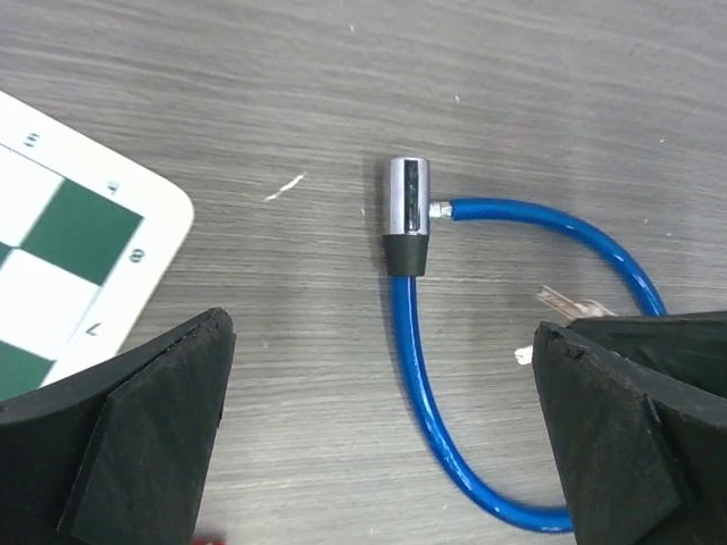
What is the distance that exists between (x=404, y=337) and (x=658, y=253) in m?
0.19

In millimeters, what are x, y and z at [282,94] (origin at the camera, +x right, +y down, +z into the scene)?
(-41, -91, 255)

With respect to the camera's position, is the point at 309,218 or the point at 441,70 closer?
the point at 309,218

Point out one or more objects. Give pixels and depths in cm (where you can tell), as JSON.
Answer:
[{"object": "silver-and-black cylinder", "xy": [408, 216], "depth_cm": 24.7}, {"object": "cable", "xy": [420, 386]}]

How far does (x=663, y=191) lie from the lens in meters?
0.32

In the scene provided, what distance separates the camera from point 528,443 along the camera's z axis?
0.28 m

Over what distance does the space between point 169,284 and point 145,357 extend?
0.14 metres

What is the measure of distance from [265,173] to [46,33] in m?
0.11

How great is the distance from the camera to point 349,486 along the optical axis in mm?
256

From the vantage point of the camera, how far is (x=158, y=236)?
236 mm

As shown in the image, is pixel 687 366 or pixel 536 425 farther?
pixel 536 425

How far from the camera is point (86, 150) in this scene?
23.0 cm

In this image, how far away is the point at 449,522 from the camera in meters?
0.27

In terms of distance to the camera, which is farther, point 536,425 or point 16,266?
point 536,425

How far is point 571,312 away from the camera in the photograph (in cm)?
29.6

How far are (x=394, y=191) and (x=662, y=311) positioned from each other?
0.20m

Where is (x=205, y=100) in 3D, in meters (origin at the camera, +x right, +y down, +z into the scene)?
(-0.077, -0.084, 0.245)

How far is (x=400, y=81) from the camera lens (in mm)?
272
